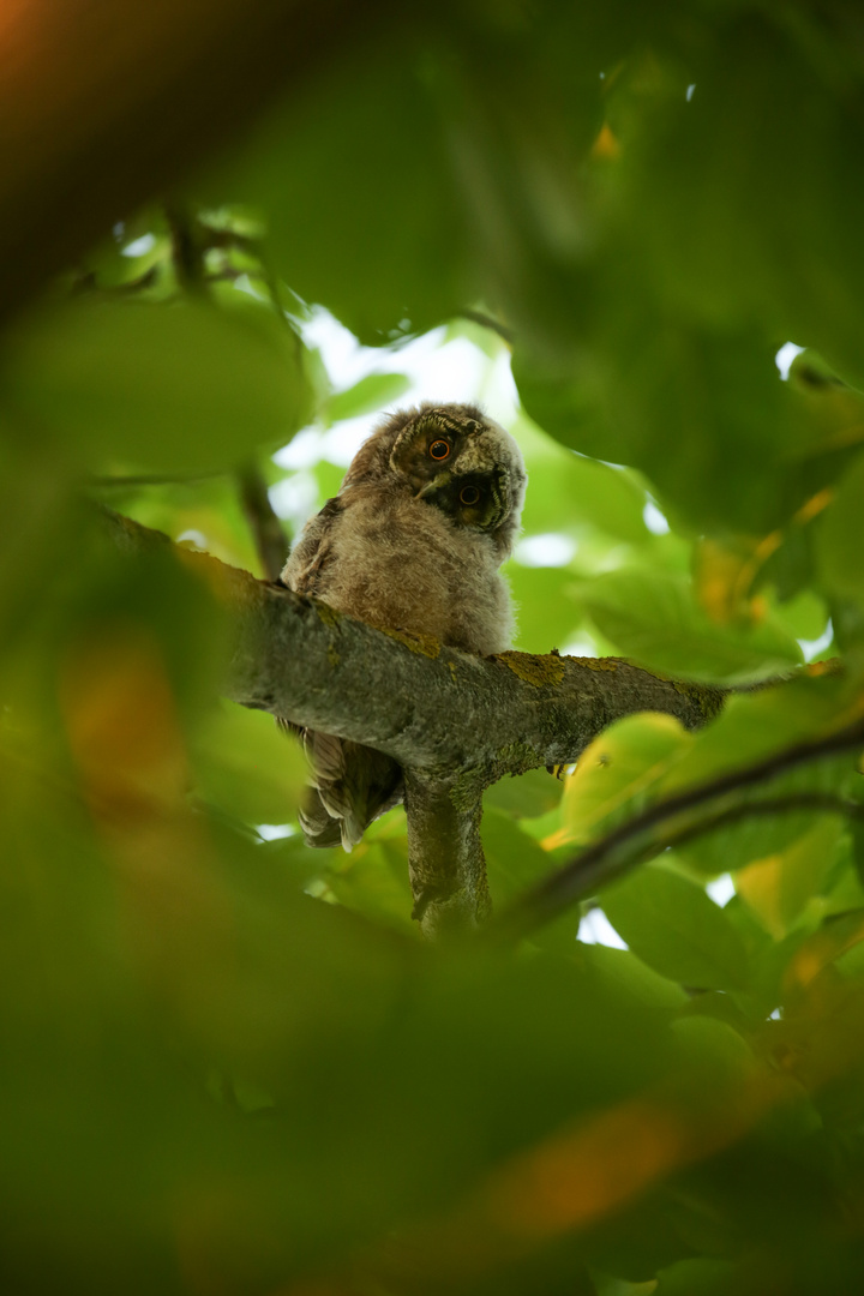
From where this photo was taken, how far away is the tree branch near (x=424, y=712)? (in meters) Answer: 0.722
